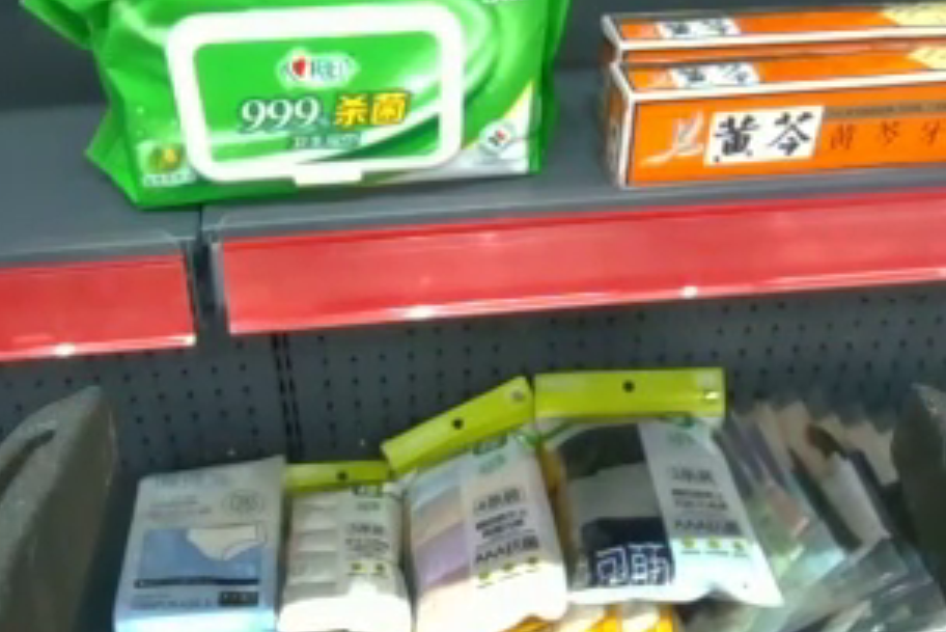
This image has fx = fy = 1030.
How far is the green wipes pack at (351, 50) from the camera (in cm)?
42.0
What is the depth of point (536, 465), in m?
0.819
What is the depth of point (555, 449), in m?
0.811
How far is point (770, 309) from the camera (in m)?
0.869
